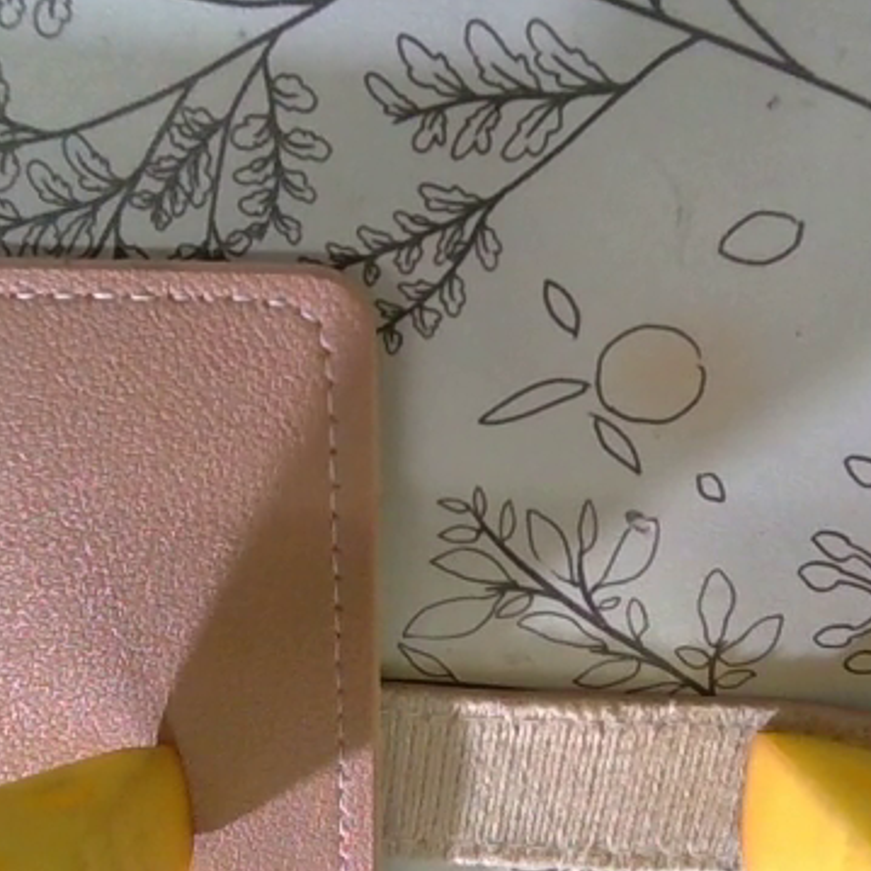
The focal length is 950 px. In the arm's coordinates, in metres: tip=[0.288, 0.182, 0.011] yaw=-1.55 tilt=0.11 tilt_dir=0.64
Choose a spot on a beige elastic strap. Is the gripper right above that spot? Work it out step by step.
Beige elastic strap: at (568, 777)
Where the gripper would land: (466, 771)
Offset right in the image ~ 0.011 m
Offset up in the image ~ -0.001 m
Image right, in the arm's axes = (cos(yaw), sin(yaw)) = (cos(-1.55), sin(-1.55)) = (0.021, -1.000)
Image up, in the arm's axes = (-sin(yaw), cos(yaw)) = (1.000, 0.021)
Move = offset right * image right + offset up * image up = 0.011 * (0.021, -1.000) + (-0.001) * (1.000, 0.021) = (-0.001, -0.011) m
New position = tip + move = (0.288, 0.182) + (-0.001, -0.011) = (0.287, 0.171) m
Distance to move = sqrt((-0.001)**2 + (-0.011)**2) = 0.011 m
Lined up (within 0.02 m)? 0.011 < 0.02, so yes
